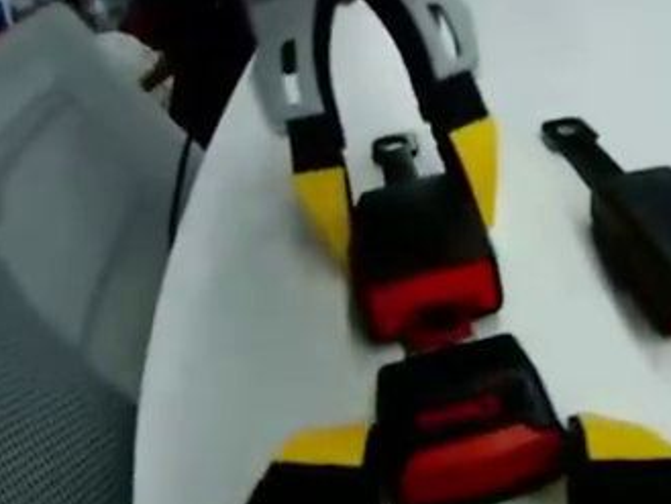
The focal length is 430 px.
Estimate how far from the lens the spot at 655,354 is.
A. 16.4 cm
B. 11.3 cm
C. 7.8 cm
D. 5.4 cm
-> B. 11.3 cm
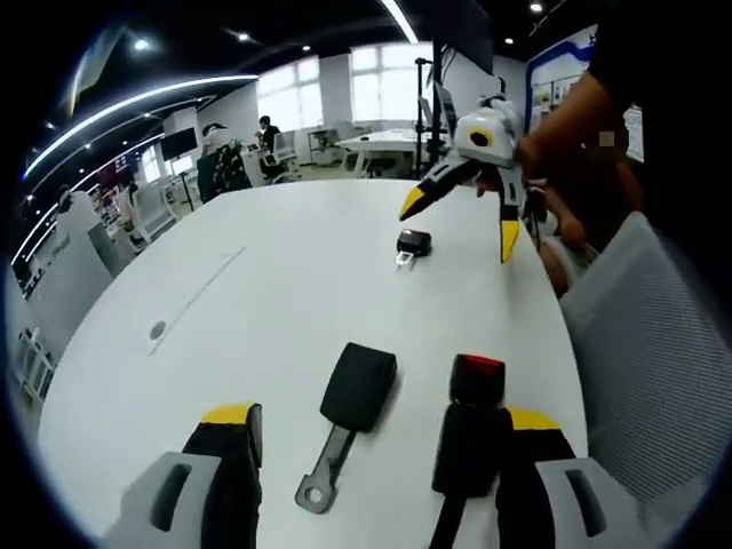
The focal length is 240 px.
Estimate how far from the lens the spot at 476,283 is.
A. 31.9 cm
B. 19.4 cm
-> A. 31.9 cm
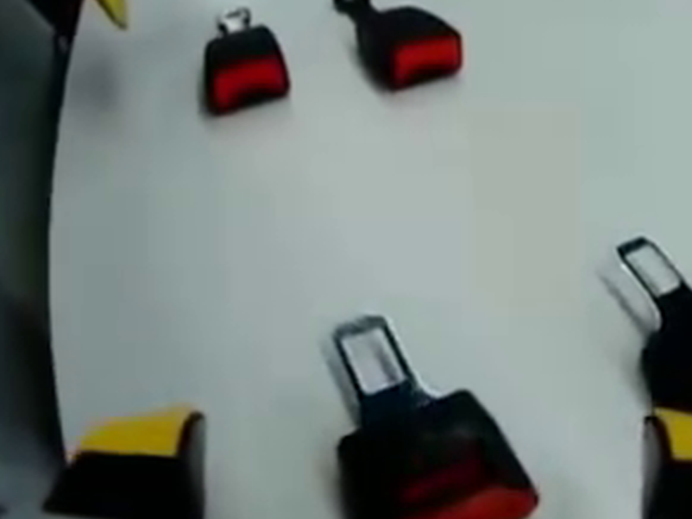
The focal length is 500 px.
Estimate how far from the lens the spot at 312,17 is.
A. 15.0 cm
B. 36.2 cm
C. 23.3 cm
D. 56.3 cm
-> B. 36.2 cm
